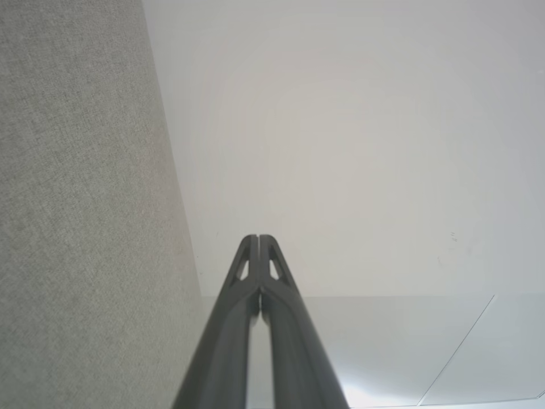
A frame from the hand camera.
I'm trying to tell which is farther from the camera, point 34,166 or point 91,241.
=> point 91,241
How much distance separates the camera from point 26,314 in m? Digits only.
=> 0.151
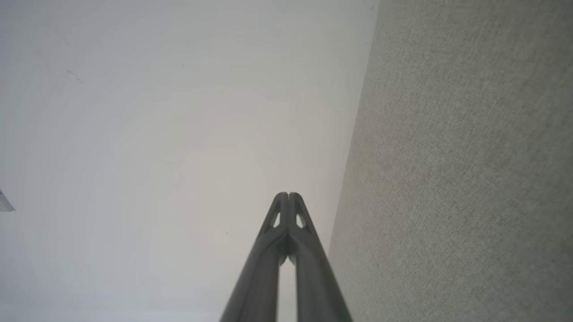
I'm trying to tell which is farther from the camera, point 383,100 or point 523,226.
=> point 383,100
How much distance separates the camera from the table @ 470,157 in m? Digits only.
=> 0.144
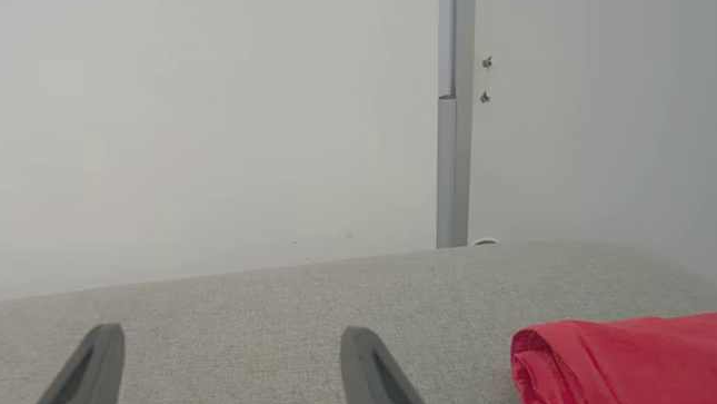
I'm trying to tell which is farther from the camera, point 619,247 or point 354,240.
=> point 354,240
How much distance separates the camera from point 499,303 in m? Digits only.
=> 0.400
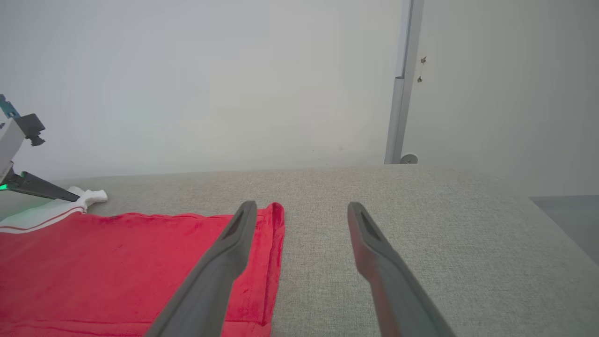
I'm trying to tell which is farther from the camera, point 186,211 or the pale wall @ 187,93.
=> pale wall @ 187,93
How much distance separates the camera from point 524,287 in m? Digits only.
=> 0.180
